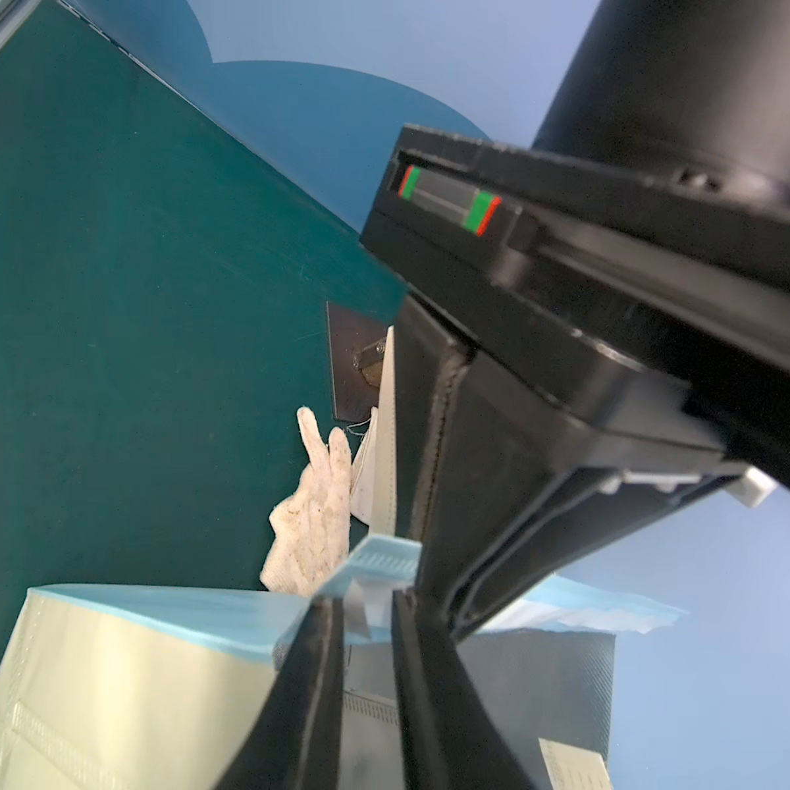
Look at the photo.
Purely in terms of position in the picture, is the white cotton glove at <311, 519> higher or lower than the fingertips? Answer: higher
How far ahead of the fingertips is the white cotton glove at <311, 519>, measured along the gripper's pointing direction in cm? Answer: 26.9 centimetres
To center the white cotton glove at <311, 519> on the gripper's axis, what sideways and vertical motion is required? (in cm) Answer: 5.1 centimetres left, then 22.6 centimetres down
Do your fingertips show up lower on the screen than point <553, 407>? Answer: yes
